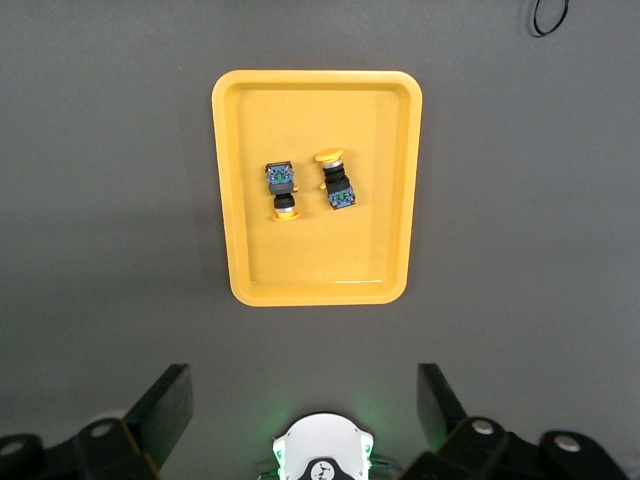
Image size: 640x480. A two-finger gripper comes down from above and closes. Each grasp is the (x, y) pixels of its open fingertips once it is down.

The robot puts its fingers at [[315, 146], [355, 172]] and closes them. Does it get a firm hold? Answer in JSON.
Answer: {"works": true}

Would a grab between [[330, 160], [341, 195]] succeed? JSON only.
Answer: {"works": false, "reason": "too_narrow"}

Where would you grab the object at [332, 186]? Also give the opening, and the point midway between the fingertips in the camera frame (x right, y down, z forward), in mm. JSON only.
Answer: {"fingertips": [[317, 182], [353, 171]], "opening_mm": 53, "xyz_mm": [18, -90, 543]}

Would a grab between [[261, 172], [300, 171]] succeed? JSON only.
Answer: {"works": true}

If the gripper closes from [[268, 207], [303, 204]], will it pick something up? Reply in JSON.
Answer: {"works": true}

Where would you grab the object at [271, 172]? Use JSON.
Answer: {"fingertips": [[264, 191], [305, 187]]}

